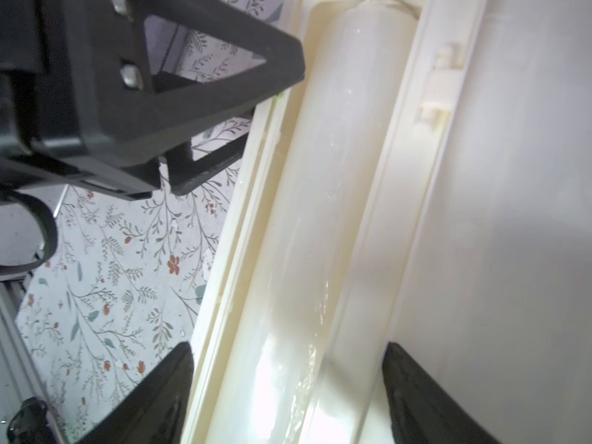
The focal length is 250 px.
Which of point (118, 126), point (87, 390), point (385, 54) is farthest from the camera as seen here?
point (87, 390)

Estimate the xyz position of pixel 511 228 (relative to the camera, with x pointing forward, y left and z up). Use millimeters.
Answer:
(97, -81, -2)

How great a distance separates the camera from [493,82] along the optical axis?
97 mm

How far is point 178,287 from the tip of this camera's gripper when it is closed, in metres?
0.187

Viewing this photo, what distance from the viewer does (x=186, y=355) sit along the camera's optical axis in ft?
0.295

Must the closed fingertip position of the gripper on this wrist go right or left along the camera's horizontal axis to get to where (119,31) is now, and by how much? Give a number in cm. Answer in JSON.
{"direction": "left", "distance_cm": 4.5}

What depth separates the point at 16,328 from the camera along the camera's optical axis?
0.362 metres

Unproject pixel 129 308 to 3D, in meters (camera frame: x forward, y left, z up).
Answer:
(0.269, 0.184, -0.089)

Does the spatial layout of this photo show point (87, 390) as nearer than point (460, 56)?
No

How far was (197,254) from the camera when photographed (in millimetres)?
238

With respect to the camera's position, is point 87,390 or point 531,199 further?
point 87,390

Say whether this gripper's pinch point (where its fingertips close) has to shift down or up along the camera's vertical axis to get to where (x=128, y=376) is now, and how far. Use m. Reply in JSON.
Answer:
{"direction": "down", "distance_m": 0.103}

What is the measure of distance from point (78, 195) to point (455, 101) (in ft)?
1.427

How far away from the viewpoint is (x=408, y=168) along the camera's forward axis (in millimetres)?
93

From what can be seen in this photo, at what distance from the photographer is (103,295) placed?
28.9 centimetres

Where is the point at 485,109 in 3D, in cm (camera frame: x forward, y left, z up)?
(9.7, -7.2, 4.0)

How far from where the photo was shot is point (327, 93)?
120 millimetres

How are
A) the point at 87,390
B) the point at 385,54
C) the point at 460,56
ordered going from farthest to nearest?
the point at 87,390, the point at 385,54, the point at 460,56

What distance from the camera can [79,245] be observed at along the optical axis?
0.319 metres

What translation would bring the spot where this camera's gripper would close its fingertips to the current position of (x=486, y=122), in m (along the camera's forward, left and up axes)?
(0.001, -0.076, 0.085)

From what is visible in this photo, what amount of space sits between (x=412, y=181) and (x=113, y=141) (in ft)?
0.312

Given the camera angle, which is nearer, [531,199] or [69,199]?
[531,199]

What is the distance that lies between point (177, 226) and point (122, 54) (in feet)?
0.681

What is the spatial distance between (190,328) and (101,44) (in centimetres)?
22.5

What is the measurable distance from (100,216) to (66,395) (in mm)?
209

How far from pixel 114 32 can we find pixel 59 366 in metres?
0.419

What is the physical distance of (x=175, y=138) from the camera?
0.244ft
